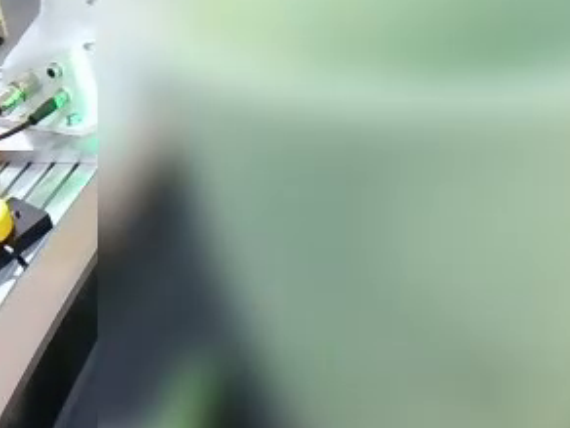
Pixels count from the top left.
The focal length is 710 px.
Query: Could you estimate how far the mint cup located at [418, 255] is from the camera? A rough figure will do.
Result: 8 centimetres
Query: Pixel [309, 38] is how far from the camera? A rough figure will do.
Result: 9 centimetres
Query: From where this photo was taken, how far away is pixel [383, 102]? A rough figure will do.
Result: 9 centimetres
Query: Tell me how far it is between the mint cup located at [418, 255] and pixel [127, 116]. A rough figure will do.
Result: 4 centimetres
Query: Estimate the distance between the camera and pixel [485, 409]. A rough figure will do.
Result: 8 centimetres
Query: Estimate the real-world distance between pixel [364, 368] and pixel [188, 327]. A rough figure will do.
Result: 2 centimetres
Query: Are the camera and pixel [205, 286] more than 14 centimetres apart? (Y/N)
Result: N
Query: depth of pixel [364, 368]
A rough figure will do.
Result: 9 centimetres
